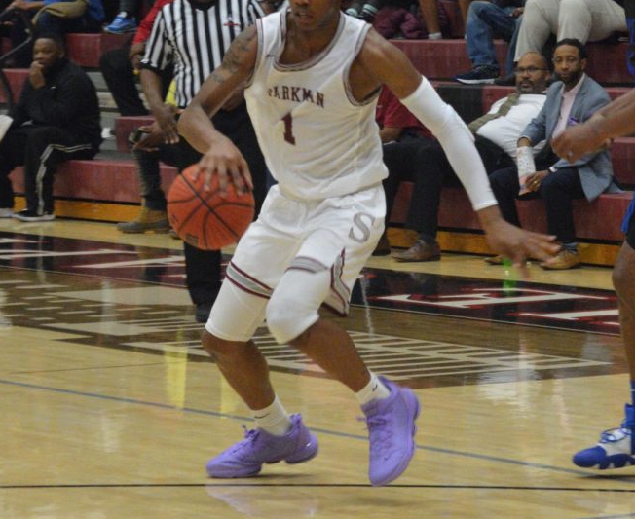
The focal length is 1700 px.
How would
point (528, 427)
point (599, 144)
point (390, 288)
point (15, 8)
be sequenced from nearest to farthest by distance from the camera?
1. point (599, 144)
2. point (528, 427)
3. point (390, 288)
4. point (15, 8)

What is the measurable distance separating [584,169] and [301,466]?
6.04m

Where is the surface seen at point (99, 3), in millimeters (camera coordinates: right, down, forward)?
(-2090, -2459, 16274)

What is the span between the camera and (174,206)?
5381mm

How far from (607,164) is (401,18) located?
3.13 meters

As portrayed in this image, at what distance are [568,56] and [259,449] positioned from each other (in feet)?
20.5

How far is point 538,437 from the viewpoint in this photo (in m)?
5.92

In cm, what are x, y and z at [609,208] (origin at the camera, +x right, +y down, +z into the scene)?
(192, -33, 1117)

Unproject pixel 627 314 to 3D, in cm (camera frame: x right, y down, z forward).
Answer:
(98, 17, 536)

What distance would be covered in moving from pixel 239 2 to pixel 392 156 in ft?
10.8

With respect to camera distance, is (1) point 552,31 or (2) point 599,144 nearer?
(2) point 599,144

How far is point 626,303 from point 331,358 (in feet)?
3.07

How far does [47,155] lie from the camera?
14067mm

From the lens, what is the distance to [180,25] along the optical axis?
28.8 ft

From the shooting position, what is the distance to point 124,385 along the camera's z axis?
7006 mm

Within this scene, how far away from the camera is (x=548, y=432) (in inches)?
237

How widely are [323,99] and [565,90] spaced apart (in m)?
6.24

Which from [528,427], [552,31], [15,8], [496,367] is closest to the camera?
[528,427]

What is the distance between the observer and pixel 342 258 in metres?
5.16

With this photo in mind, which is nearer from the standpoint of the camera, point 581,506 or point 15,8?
point 581,506

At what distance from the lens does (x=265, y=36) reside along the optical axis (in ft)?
17.3

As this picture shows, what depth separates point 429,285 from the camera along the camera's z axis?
407 inches

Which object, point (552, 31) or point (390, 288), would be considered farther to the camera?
point (552, 31)
